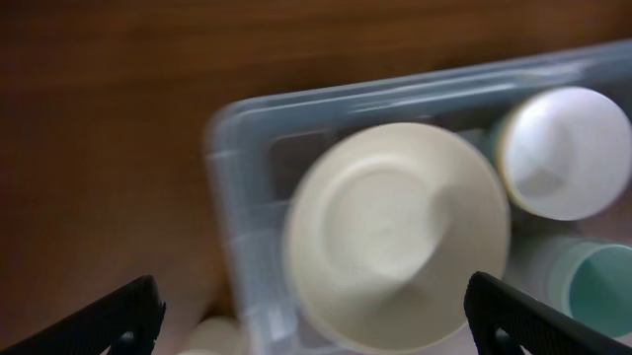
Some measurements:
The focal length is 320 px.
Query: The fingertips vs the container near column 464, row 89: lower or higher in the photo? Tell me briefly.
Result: The fingertips are lower in the photo.
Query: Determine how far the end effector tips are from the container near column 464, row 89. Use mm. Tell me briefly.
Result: Roughly 215 millimetres.
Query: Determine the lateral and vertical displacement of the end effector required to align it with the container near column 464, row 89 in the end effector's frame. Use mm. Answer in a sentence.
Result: The gripper should go 113 millimetres to the right and 26 millimetres up.
